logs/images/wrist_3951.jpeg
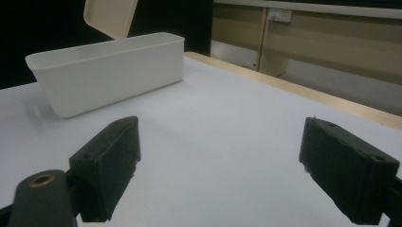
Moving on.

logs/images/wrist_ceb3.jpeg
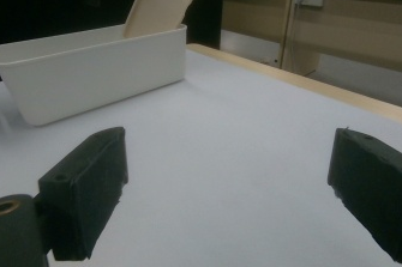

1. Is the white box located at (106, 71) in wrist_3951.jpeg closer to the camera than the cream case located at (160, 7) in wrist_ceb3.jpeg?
yes
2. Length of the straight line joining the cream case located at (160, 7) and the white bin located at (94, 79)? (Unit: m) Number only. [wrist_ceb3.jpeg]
0.165
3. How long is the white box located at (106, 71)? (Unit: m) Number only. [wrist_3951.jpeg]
0.254
